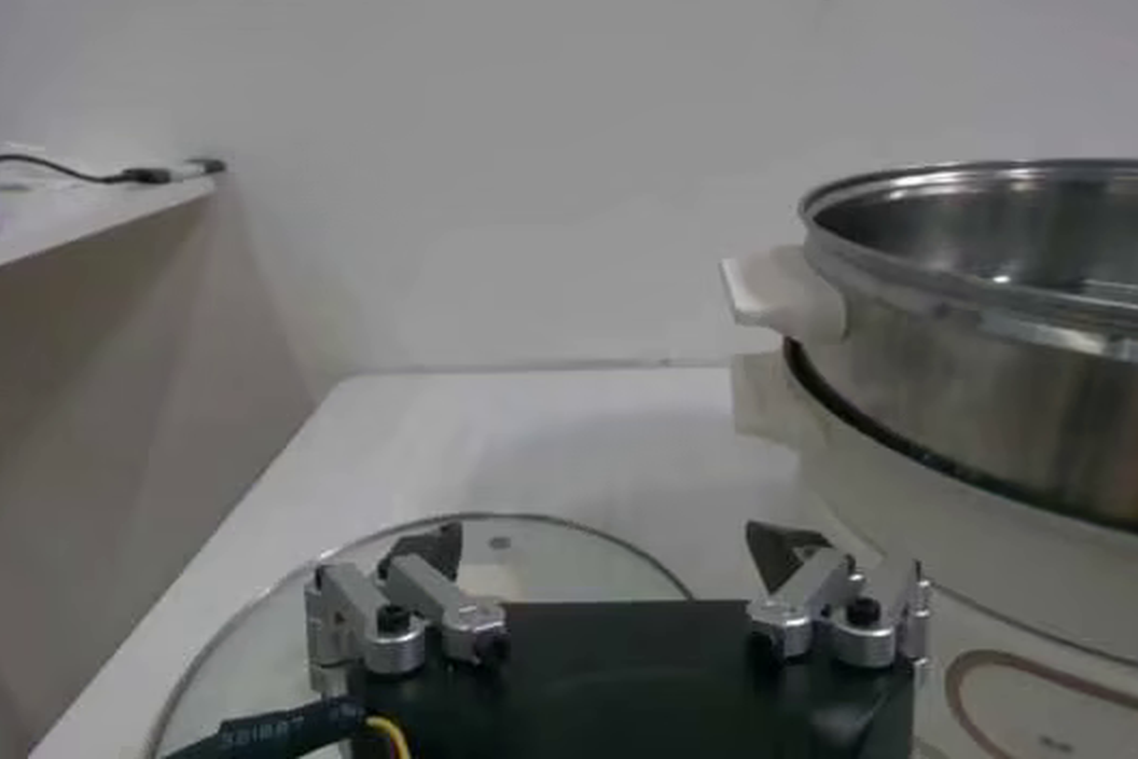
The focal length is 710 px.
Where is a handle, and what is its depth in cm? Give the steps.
Location: (781, 294)
Endpoints: (727, 294), (839, 294)
Apparent size = 839 - 727 = 112 px
True size ≈ 4.7 cm
Depth = focal length × true size / apparent size = 710 × 4.7 / 112 = 29.8 cm
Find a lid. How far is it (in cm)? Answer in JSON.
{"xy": [535, 559], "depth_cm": 44.2}
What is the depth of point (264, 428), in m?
0.77
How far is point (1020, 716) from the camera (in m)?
0.26
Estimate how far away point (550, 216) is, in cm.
65.9
